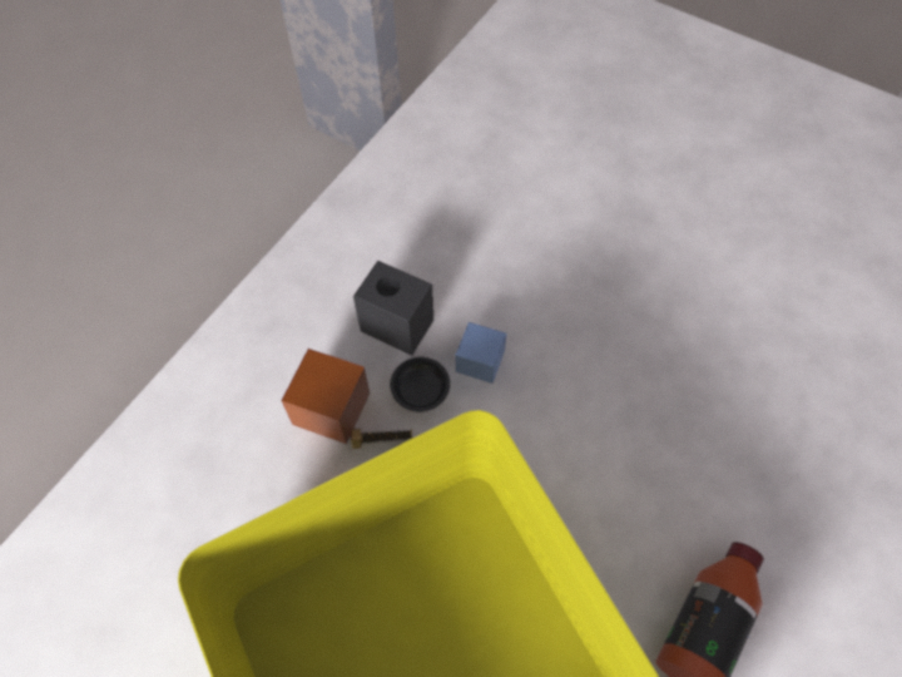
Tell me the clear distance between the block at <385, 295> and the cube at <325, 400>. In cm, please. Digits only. 6
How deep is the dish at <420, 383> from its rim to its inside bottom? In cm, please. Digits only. 1
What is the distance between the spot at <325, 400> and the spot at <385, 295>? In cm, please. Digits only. 13
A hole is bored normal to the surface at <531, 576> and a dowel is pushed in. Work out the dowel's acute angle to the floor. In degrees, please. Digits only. 90
